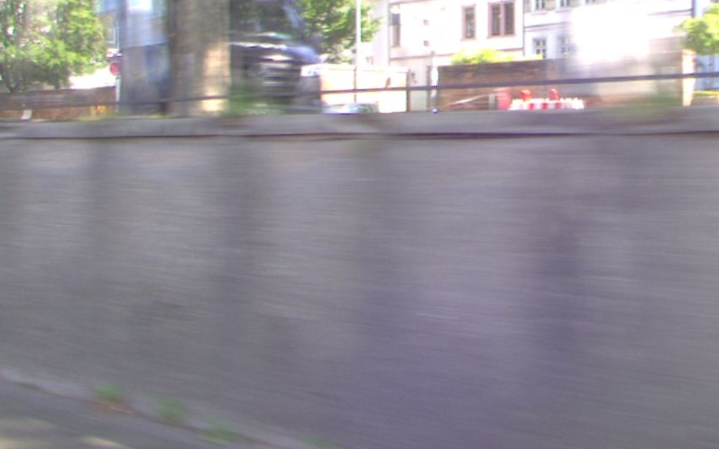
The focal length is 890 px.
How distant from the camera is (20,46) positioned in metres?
5.67

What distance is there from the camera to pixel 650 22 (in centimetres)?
295

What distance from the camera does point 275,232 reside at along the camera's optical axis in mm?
4077

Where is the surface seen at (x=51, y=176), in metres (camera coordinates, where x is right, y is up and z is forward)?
(-1.64, 0.27, 5.26)

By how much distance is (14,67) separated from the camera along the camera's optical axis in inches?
230

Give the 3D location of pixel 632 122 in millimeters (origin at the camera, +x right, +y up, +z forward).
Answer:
(939, 334, 2931)

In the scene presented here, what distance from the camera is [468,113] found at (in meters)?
3.78

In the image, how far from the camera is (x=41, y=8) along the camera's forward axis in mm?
5619

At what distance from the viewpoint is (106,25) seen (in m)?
6.31

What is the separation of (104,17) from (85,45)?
0.75 meters

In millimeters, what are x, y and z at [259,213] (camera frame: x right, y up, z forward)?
(-429, 54, 4158)

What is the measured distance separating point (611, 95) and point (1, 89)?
4013 millimetres

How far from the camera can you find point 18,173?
18.1 feet

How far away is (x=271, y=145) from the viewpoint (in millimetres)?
4092
